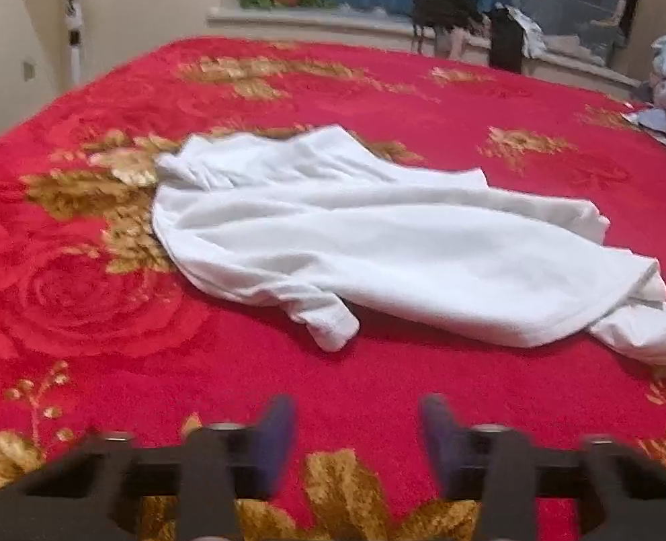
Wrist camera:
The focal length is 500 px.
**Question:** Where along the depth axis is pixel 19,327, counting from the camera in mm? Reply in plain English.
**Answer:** From the viewpoint of this photo, pixel 19,327 is 339 mm away.

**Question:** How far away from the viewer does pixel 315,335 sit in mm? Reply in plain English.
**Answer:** The estimated depth of pixel 315,335 from the camera is 355 mm.

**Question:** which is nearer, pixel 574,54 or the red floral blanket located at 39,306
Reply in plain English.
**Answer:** Between pixel 574,54 and the red floral blanket located at 39,306, the lens is nearest to the red floral blanket located at 39,306.

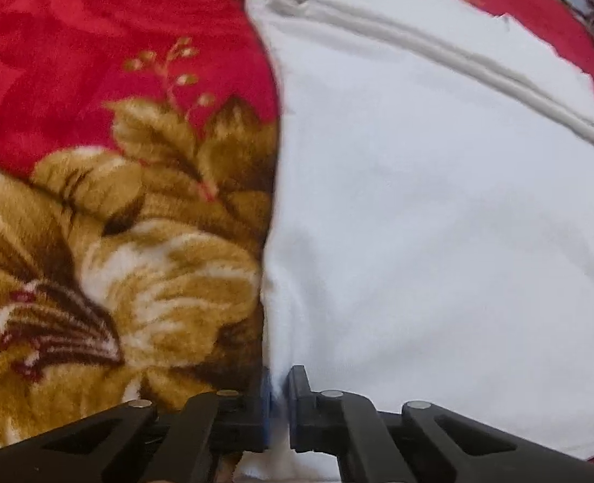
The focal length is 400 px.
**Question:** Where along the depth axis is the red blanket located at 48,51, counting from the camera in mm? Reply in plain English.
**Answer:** From the viewpoint of this photo, the red blanket located at 48,51 is 200 mm away.

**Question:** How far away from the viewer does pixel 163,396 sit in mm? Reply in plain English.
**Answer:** The estimated depth of pixel 163,396 from the camera is 148 mm.

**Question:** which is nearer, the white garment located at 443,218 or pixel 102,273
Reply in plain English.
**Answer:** Between the white garment located at 443,218 and pixel 102,273, the lens is nearest to pixel 102,273.

